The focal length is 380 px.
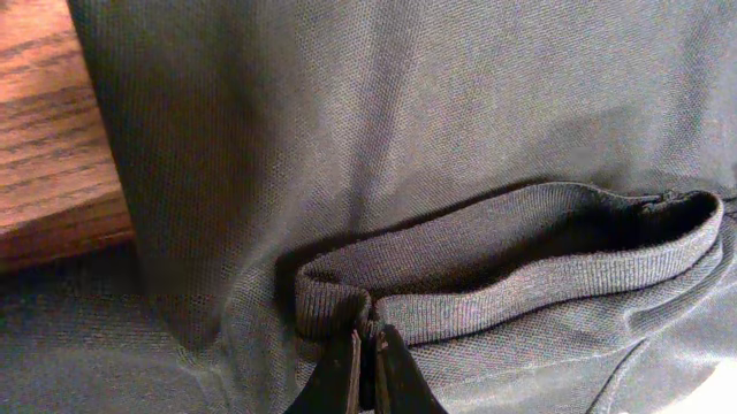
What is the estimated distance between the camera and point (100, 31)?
0.088 m

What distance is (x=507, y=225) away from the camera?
0.456 ft

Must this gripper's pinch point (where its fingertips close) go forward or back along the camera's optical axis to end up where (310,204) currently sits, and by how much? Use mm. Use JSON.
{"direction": "forward", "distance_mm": 19}

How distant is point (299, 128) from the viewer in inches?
4.15

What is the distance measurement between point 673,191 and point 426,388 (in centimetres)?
15.7

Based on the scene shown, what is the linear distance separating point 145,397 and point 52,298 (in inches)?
1.76

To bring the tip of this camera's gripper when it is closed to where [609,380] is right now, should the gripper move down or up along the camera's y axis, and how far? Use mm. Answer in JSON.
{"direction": "down", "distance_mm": 56}

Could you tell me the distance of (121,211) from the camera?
0.345ft

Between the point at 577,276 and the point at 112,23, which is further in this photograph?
the point at 577,276

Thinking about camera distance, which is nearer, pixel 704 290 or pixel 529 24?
pixel 529 24

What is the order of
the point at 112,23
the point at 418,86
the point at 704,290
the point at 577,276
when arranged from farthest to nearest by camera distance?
the point at 704,290
the point at 577,276
the point at 418,86
the point at 112,23

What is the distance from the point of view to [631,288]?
0.157m

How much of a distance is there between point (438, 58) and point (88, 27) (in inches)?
3.55

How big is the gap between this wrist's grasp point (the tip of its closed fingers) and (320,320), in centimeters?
1.9

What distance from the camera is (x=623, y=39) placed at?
0.417 ft

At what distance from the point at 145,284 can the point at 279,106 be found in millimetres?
65

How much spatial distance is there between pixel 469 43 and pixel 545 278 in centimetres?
9.2

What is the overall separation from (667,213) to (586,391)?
0.334ft

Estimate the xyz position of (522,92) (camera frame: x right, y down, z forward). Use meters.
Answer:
(0.050, -0.038, 0.123)

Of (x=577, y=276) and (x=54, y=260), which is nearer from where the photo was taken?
(x=54, y=260)

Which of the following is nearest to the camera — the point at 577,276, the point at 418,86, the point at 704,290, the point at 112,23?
the point at 112,23

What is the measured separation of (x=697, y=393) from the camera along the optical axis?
0.733 feet

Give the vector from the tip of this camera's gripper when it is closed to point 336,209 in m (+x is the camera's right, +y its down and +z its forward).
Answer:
(-0.010, -0.033, 0.024)

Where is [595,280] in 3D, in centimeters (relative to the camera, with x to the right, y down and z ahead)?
(9.2, 2.9, 15.1)

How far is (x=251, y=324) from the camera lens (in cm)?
11.9

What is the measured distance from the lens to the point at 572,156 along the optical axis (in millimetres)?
139

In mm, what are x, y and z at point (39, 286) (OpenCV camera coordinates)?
(-93, 22, 104)
